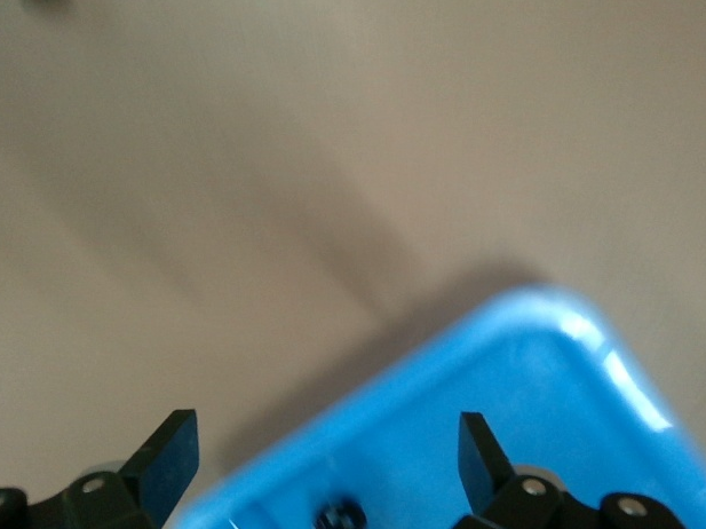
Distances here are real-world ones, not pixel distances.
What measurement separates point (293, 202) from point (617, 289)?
0.170 metres

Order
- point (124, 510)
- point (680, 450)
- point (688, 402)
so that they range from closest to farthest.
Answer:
point (124, 510) < point (680, 450) < point (688, 402)

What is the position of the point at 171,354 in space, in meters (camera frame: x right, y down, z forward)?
(-0.106, 0.052, 0.257)

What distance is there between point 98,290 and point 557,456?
0.273 meters

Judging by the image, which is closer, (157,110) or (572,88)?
(572,88)

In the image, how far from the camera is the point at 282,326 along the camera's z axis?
0.806ft

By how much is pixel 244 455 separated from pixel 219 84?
209 mm

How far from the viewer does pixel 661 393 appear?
0.227 m

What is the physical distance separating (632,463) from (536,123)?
0.183 m

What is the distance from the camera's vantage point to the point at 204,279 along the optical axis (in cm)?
24.6

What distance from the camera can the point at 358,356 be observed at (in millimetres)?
243

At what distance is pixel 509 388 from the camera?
23.2 centimetres

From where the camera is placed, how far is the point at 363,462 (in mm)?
250

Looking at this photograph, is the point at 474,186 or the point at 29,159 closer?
the point at 474,186

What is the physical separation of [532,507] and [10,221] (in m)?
0.294

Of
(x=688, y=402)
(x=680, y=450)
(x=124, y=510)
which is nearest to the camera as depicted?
(x=124, y=510)

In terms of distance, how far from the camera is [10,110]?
0.791 feet

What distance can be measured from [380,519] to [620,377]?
15.5cm

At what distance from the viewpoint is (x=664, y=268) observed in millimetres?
216

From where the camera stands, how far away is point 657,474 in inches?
8.64

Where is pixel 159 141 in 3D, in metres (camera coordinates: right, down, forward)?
(-0.102, -0.065, 0.235)

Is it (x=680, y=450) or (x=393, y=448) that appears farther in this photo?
(x=393, y=448)

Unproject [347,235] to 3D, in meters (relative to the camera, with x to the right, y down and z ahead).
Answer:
(-0.003, -0.015, 0.232)
